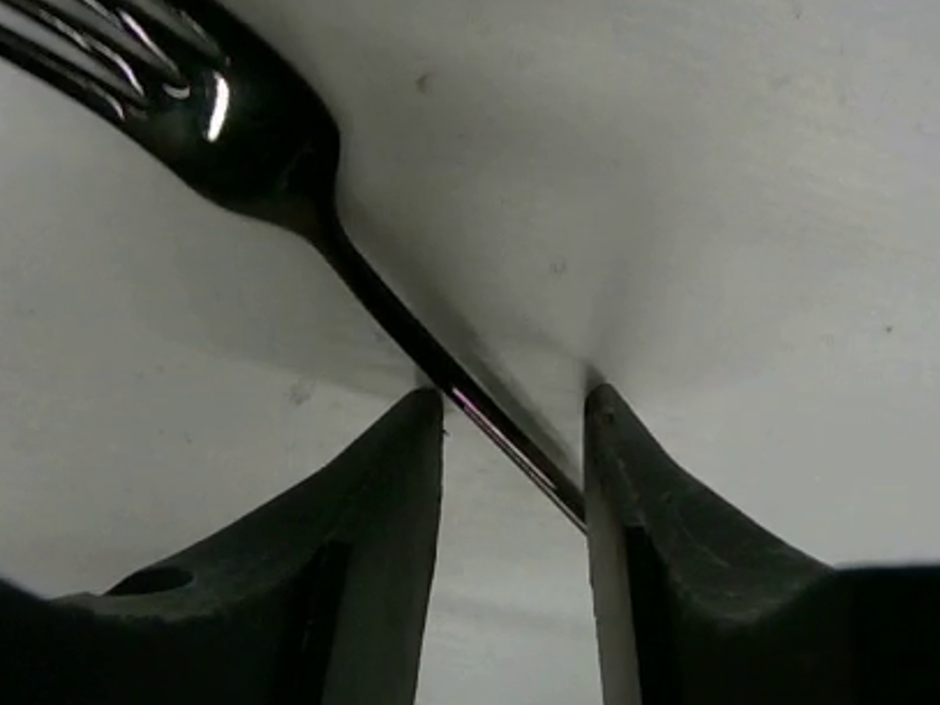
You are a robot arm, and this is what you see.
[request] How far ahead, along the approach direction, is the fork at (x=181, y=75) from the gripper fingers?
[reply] 1.3 cm.
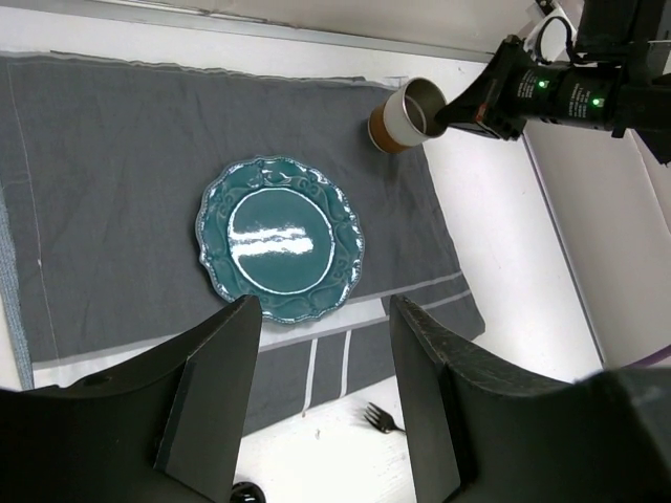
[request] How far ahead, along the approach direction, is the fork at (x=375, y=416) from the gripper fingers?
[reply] 8.1 cm.
